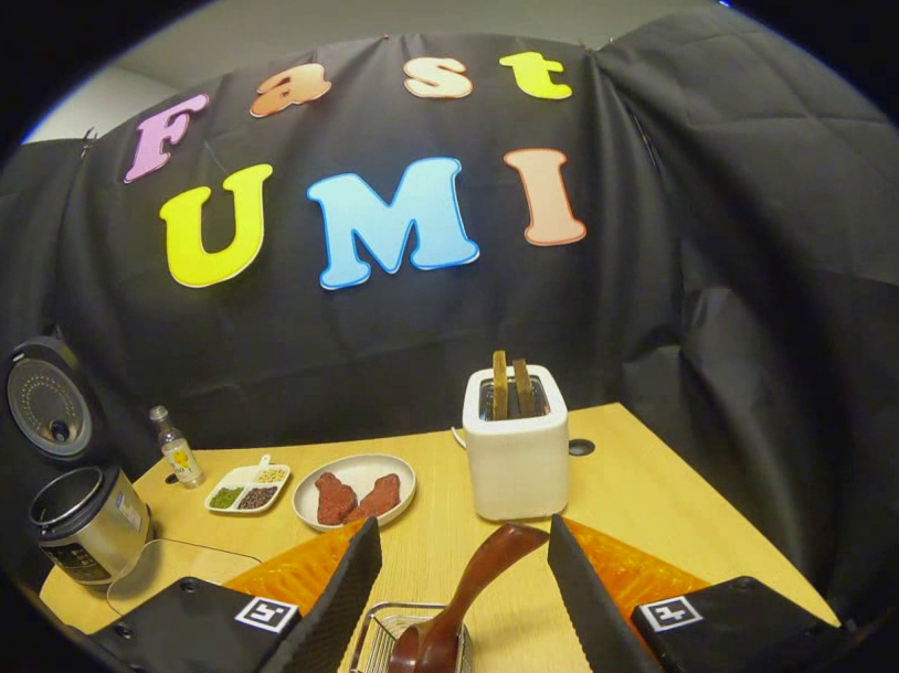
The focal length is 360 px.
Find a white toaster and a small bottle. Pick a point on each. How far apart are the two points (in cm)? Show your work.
White toaster: pixel (519, 458), depth ≈ 37.3 cm
Small bottle: pixel (176, 449), depth ≈ 52.3 cm
Difference in the image plane ≈ 64.7 cm
Depth difference = 52.3 - 37.3 = 15.0 cm
Distance = √(difference in the image plane² + depth difference²) = √(64.7² + 15.0²) = 66.4 cm
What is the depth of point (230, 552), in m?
0.376
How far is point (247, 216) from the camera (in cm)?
64.8
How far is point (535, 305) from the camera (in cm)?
83.1
